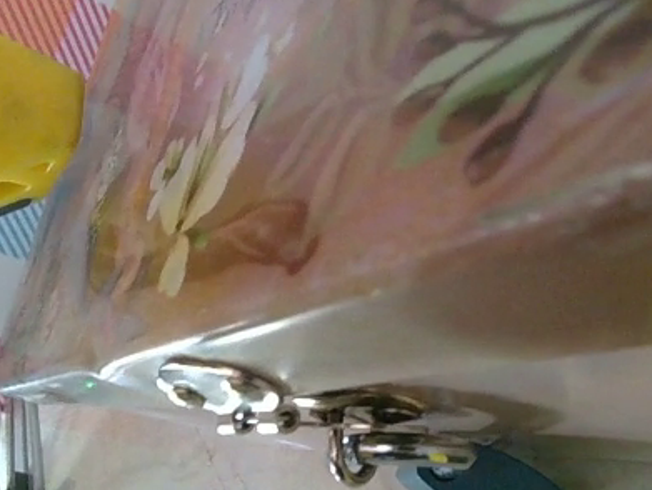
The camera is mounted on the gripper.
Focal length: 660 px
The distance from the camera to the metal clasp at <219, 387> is 2.8 inches.
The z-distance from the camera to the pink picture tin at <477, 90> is 1.6 inches.
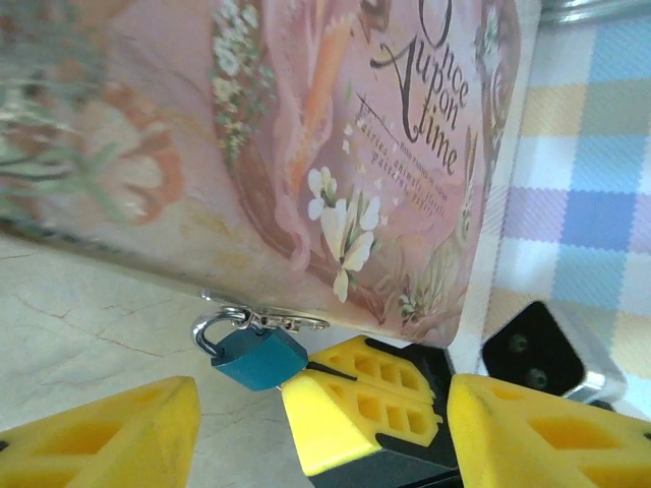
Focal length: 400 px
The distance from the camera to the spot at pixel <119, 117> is 2.1 inches.
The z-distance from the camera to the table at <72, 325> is 5.3 inches.
